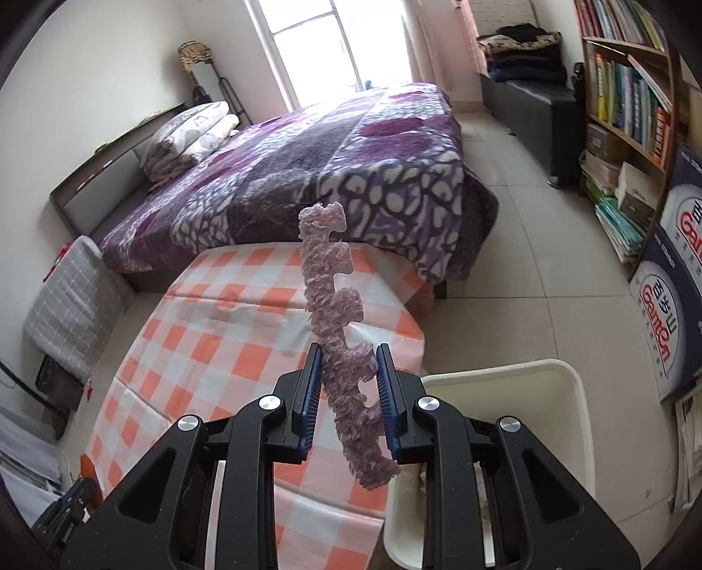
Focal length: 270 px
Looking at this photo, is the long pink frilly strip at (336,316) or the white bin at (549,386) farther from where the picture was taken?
Of the pair the long pink frilly strip at (336,316) and the white bin at (549,386), the one farther out is the white bin.
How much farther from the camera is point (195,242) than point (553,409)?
The difference in camera distance, point (195,242) minus point (553,409), is 0.443m.
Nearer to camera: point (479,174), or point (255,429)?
Of point (479,174) and point (255,429), the lower depth value goes to point (255,429).
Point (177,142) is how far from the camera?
The camera is separated from point (177,142) by 1.256m.
